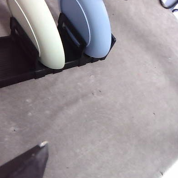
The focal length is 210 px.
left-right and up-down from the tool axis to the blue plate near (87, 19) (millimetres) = 67 to the left, 71 up
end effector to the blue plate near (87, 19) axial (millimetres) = 339
